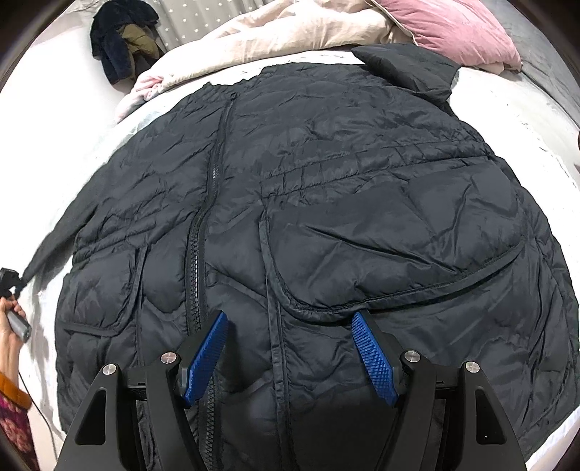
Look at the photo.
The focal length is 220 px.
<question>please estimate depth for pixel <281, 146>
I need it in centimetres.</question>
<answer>18.2</answer>
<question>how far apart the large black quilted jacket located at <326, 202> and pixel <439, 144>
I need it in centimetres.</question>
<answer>12.5</answer>
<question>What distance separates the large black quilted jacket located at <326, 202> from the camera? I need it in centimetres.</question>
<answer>14.3</answer>
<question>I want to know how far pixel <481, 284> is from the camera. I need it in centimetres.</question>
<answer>10.0</answer>
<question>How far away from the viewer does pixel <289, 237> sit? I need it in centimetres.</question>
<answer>13.1</answer>
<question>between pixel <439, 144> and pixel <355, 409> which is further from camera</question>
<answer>pixel <439, 144></answer>
